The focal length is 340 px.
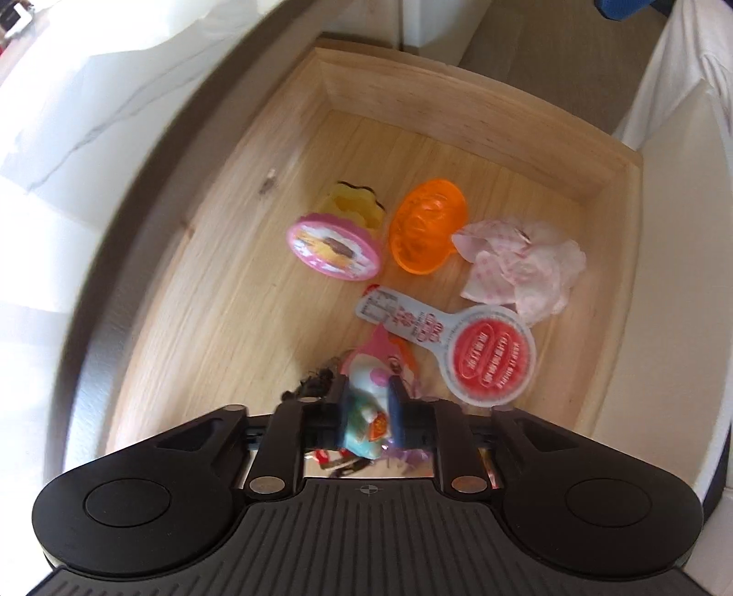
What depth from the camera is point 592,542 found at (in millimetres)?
38

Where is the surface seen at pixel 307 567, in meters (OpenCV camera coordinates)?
(-0.009, 0.040, 0.040)

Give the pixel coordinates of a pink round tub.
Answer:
(334, 247)

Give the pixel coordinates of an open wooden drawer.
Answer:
(458,114)

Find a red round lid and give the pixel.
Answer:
[493, 360]

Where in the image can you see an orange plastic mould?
(428, 226)

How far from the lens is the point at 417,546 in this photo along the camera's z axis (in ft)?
0.148

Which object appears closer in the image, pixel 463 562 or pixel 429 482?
pixel 463 562

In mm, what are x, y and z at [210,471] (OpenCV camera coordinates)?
(-34, 35, 61)

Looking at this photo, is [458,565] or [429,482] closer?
[458,565]

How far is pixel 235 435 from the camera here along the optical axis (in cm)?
8.1

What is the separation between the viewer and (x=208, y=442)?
7.3 centimetres

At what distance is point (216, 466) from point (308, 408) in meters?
0.038

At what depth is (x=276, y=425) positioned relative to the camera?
0.279 ft

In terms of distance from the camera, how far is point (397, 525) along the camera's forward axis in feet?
0.165

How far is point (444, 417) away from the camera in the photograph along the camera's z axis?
92 mm

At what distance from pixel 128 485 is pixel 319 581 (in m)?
0.044

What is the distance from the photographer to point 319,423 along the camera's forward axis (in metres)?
0.100

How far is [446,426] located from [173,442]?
0.072 meters

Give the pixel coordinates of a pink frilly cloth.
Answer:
(522, 271)
